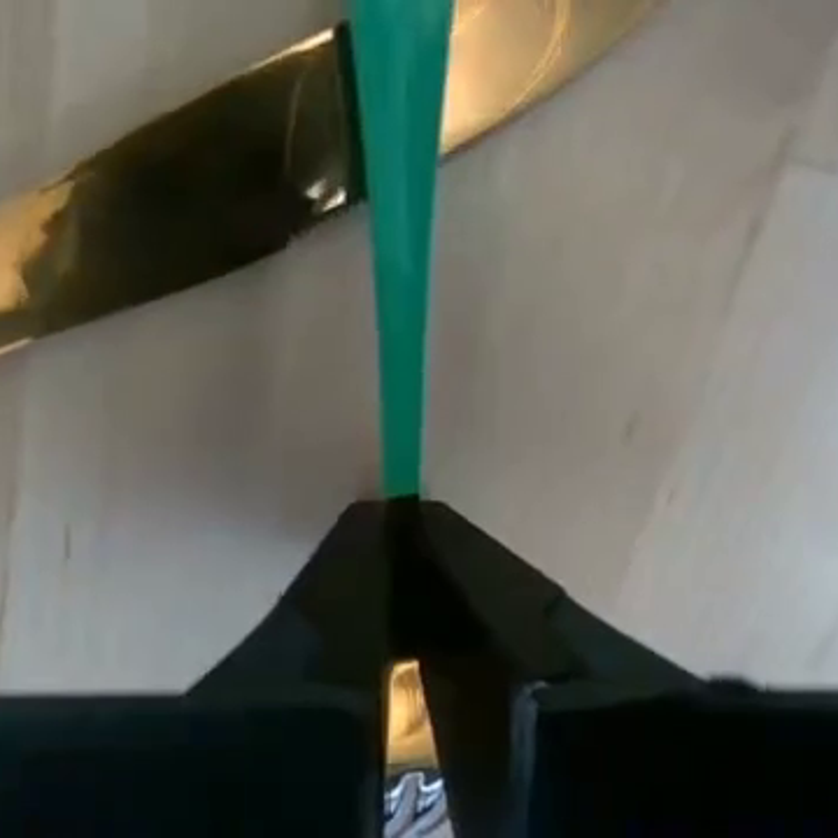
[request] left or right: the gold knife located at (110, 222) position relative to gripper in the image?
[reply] left
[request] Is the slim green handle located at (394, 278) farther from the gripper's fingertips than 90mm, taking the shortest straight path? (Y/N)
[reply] N
